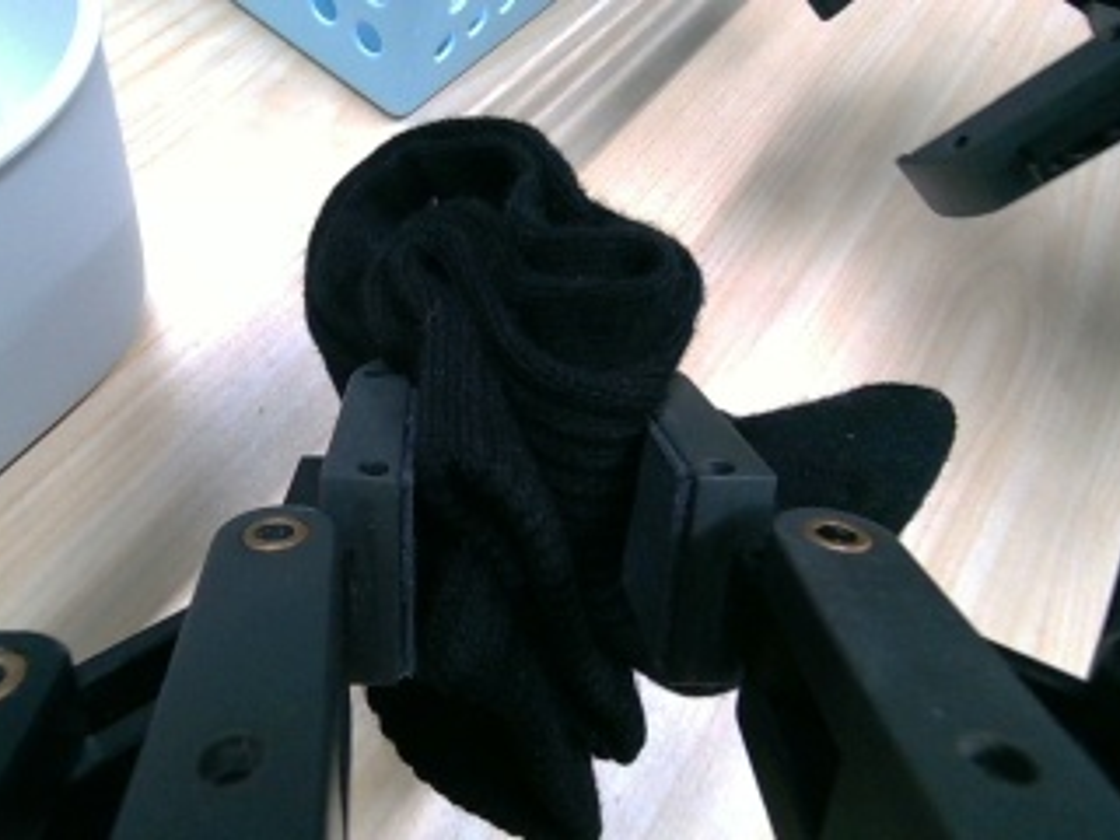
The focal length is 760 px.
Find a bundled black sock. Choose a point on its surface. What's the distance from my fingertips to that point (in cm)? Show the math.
Where the fingertips would meet: pixel (529, 434), depth ≈ 11.2 cm
Bundled black sock: pixel (491, 285), depth ≈ 8.8 cm
Ahead = object depth - fingertip depth = 8.8 - 11.2 = -2.4 cm
Right of the fingertips ≈ -0.6 cm
Down from the fingertips ≈ -1.8 cm
Distance = √(ahead² + right² + down²) = √((-2.4)² + (-0.6)² + (-1.8)²) = 3.1 cm
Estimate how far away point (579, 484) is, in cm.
8.8
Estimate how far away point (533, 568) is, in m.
0.083
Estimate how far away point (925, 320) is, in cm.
23.2
